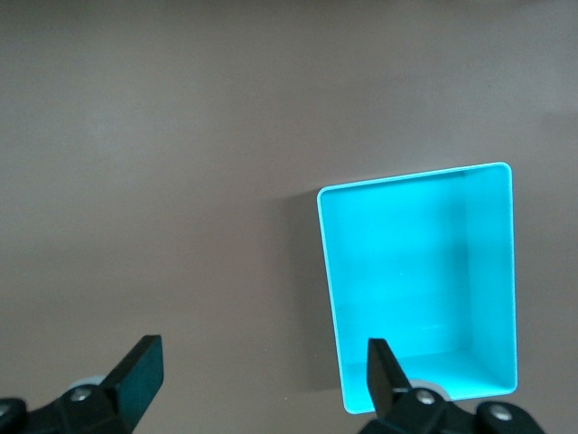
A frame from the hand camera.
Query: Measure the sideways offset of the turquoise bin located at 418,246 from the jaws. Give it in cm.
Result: right: 21.3cm
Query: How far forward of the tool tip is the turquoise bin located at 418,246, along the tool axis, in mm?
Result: roughly 378mm
